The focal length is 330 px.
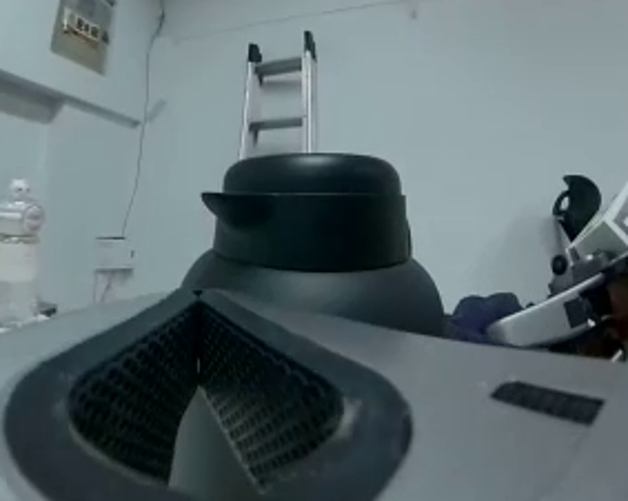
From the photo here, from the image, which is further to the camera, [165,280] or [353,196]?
[165,280]

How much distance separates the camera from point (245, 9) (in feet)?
6.094

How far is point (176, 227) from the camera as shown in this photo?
2.059 metres

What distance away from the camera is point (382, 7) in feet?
5.894

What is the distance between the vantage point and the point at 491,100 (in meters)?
1.832

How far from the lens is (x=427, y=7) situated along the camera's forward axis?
178.0 centimetres

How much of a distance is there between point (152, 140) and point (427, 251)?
184.7 centimetres

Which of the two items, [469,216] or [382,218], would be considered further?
[469,216]

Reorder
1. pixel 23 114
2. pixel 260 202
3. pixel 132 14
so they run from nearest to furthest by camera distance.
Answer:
pixel 260 202
pixel 23 114
pixel 132 14

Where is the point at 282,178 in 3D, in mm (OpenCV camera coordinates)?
(-13, -31, 146)

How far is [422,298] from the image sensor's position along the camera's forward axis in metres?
0.156

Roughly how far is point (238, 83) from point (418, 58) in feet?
3.700

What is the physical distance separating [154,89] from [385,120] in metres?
1.578

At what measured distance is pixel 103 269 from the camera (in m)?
1.877

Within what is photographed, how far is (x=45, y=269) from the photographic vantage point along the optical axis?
1471mm

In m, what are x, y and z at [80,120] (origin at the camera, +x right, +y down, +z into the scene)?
(-1.302, -0.676, 1.485)

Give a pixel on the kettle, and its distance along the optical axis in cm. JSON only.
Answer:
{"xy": [318, 227], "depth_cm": 13.7}

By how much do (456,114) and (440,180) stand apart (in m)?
0.386
